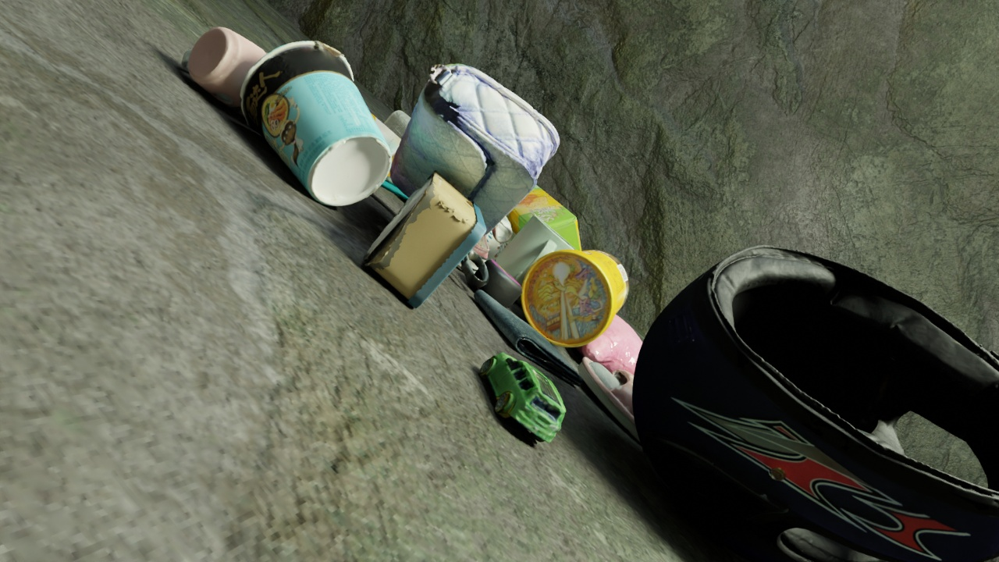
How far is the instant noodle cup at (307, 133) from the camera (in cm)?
63.8
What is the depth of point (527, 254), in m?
0.933
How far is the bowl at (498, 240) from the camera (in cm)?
111.4
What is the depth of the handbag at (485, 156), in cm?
70.9
